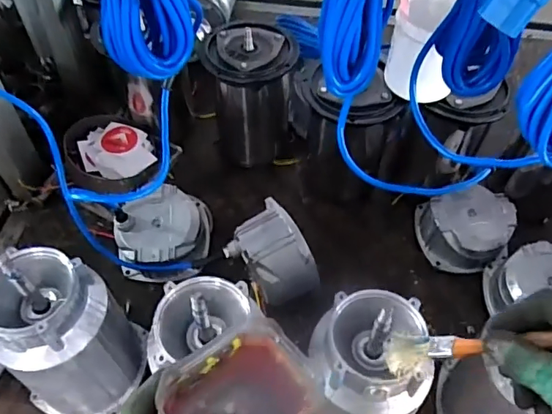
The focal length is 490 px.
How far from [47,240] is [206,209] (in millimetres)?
240

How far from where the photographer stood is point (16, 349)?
0.453 metres

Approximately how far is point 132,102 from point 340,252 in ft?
1.395

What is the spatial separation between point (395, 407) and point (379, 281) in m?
0.378

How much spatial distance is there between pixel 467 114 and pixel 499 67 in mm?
181

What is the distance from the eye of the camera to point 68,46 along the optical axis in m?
0.816

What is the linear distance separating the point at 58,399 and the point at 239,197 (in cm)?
39.4

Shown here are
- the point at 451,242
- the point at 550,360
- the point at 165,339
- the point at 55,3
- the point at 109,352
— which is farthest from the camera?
the point at 55,3

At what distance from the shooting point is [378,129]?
0.718 metres

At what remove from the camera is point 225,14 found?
969 mm

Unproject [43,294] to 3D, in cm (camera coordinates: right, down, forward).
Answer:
(-23.1, 8.7, 48.7)

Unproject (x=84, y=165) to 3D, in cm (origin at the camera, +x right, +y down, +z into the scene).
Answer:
(-30.7, -6.6, 78.5)

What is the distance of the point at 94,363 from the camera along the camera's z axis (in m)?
0.495

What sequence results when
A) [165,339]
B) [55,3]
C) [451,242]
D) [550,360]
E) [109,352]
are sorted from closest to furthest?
[550,360], [165,339], [109,352], [451,242], [55,3]

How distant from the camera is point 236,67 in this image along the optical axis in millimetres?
690

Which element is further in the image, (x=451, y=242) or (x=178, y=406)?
(x=451, y=242)

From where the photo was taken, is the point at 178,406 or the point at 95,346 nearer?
the point at 178,406

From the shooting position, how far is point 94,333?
487 millimetres

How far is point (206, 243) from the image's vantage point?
73.3 cm

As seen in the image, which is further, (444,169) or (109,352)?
(444,169)

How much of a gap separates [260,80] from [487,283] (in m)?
0.435

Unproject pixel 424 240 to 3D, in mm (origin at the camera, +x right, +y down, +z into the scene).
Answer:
(225, 50, 741)

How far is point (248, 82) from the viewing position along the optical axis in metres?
0.699
